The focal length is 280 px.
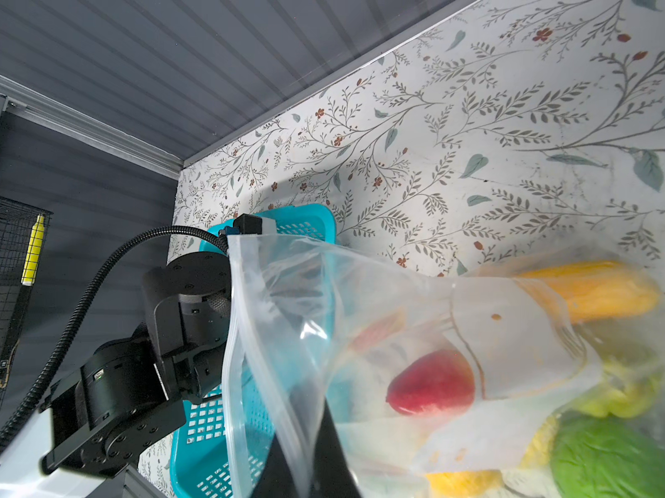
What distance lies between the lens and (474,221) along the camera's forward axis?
0.324 m

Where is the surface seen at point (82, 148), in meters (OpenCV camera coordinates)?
(-0.604, -0.227, 0.617)

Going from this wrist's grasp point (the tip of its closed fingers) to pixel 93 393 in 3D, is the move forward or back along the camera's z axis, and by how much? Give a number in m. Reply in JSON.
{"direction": "forward", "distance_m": 0.107}

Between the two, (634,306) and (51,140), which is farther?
(51,140)

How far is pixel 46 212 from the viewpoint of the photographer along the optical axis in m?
0.453

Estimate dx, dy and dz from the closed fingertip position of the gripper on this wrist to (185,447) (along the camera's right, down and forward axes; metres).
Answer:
(-0.191, 0.205, 0.276)

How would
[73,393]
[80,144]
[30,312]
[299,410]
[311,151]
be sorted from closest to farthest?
[299,410]
[73,393]
[311,151]
[30,312]
[80,144]

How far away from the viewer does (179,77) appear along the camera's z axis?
0.513 metres

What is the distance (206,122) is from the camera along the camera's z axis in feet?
2.103

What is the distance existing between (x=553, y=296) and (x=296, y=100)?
0.483 meters

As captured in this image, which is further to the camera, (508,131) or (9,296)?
(9,296)

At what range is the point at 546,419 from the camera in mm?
230

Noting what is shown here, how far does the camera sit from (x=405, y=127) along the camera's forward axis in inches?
15.38

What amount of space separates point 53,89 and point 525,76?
825 mm

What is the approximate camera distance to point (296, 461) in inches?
2.51

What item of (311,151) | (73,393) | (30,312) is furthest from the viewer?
(30,312)

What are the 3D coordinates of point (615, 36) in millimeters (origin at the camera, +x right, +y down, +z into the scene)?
(264, -188, 286)

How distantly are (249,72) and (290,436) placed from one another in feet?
1.918

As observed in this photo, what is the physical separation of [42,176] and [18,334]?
1.094 ft

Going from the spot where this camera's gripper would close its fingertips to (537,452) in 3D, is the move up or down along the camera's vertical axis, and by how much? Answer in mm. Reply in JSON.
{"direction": "down", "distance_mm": 96}

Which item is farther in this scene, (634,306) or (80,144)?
(80,144)

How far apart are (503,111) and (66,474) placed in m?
0.496

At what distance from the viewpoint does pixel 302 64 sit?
496mm

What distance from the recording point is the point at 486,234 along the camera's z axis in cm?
31.5

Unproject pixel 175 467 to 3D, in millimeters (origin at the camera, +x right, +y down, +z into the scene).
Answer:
(-210, 273, 361)

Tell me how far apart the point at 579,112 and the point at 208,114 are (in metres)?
0.639

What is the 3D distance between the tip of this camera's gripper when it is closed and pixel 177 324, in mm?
156
